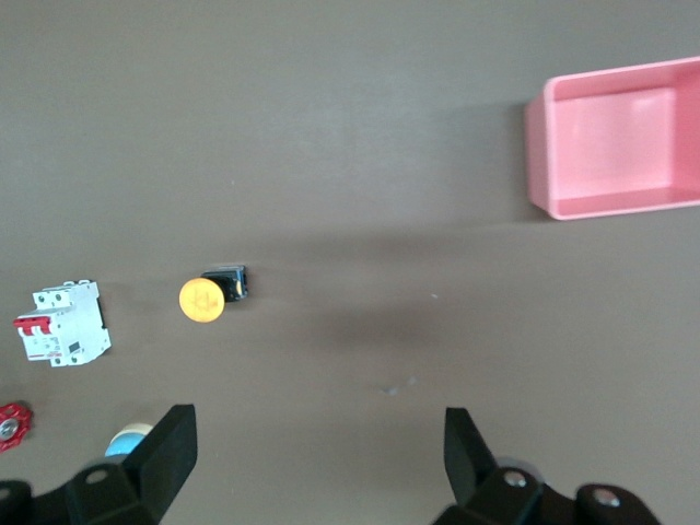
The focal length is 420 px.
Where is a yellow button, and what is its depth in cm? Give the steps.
Location: (200, 294)
Opposite edges: (179, 300), (223, 300)
Span in the image = 223 - 179 = 44 px
Actual span ≈ 3.9 cm
Depth = focal length × actual span / span in the image = 420 × 3.9 / 44 = 37.2 cm
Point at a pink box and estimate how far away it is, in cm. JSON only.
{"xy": [614, 133], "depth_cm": 38.6}
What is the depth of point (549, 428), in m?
0.450
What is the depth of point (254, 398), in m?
0.463
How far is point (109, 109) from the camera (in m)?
0.409
